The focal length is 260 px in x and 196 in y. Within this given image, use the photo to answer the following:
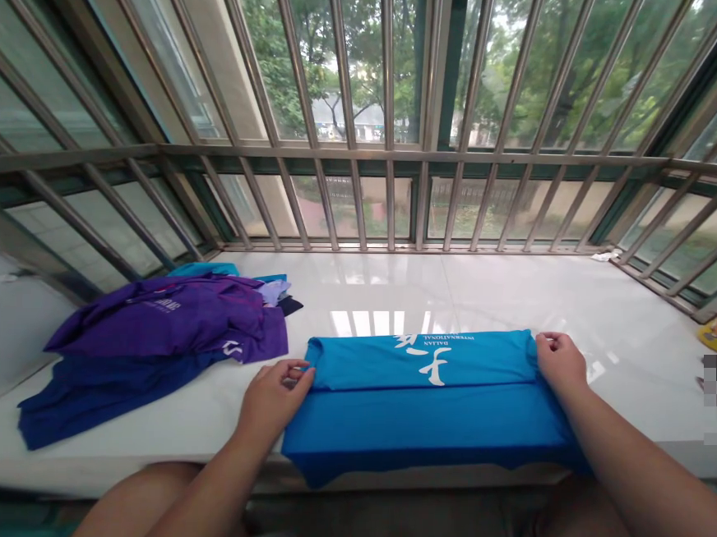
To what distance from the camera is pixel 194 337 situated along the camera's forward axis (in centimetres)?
58.3

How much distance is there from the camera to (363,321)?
4.417ft

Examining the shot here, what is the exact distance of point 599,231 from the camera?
816mm

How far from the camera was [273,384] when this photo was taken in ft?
1.51

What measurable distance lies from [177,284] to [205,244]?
1.378 feet

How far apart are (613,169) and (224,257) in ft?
4.48

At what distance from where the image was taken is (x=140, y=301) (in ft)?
2.00

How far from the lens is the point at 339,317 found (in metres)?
1.32

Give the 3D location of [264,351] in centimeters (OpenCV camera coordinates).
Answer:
(-18.7, 22.8, 61.2)

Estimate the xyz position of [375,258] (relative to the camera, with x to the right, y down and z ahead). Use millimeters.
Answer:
(70, -52, 972)

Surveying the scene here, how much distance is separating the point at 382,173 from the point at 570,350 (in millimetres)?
755

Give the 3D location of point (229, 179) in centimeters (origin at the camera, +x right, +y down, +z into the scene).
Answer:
(-100.5, -95.8, 226.6)

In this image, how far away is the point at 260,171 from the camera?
0.85m

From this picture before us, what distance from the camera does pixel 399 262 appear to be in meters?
0.98

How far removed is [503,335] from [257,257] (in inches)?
34.63

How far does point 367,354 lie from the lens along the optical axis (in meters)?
0.55
